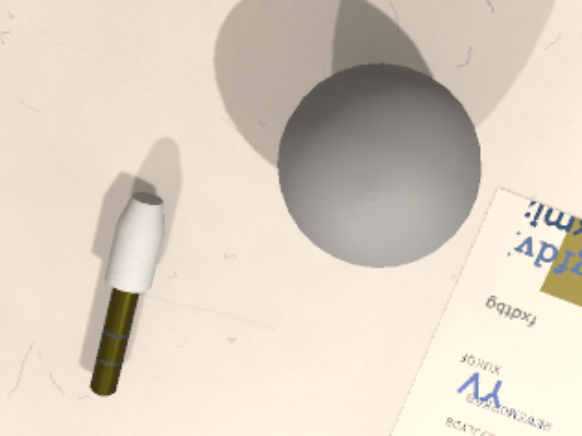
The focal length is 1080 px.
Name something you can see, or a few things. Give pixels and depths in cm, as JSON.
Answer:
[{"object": "ball", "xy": [379, 165], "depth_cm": 20.1}, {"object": "plug", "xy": [128, 283], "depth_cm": 25.1}]

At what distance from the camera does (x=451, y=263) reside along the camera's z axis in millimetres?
249

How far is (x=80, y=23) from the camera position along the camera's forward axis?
0.244m

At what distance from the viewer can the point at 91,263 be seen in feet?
0.861

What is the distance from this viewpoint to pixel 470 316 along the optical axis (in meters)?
0.252

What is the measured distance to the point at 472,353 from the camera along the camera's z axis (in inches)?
10.04

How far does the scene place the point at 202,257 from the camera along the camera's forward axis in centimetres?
25.8
